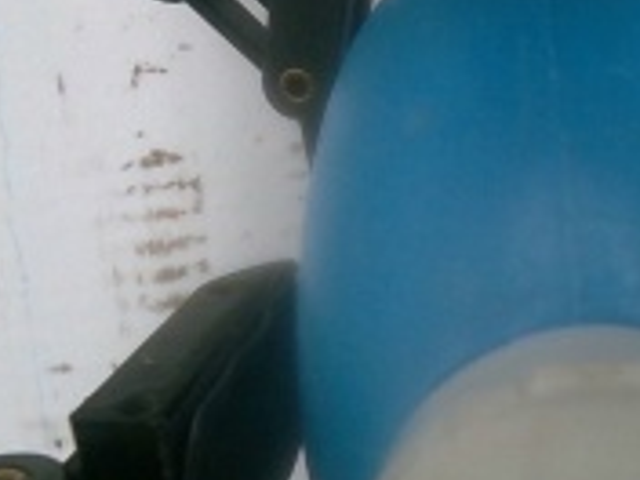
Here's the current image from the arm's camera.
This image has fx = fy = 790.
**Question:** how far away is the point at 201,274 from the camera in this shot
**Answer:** 13.0 in

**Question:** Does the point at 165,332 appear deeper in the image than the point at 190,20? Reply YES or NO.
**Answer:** NO

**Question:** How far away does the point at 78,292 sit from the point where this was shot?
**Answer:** 13.5 in

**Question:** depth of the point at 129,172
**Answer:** 13.1 in

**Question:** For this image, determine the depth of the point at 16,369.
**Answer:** 13.9 in

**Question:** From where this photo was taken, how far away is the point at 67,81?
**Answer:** 13.3 in

